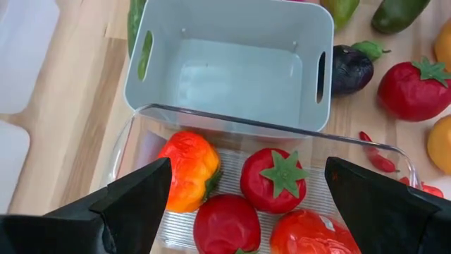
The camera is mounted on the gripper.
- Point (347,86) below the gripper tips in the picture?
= No.
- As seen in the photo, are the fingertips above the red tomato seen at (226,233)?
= Yes.
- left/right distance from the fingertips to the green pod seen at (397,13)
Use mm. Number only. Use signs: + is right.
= 197
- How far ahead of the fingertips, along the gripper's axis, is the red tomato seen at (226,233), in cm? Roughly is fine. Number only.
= 6
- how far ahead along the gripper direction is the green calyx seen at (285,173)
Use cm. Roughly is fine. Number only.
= 9
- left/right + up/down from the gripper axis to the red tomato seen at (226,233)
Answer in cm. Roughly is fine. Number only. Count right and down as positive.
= -1, 10
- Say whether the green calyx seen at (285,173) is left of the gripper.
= No.
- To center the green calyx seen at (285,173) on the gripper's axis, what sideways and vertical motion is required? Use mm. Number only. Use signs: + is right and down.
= 43, 54
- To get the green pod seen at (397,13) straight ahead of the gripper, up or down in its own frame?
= up
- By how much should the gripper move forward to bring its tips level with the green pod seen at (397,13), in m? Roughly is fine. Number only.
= 0.21
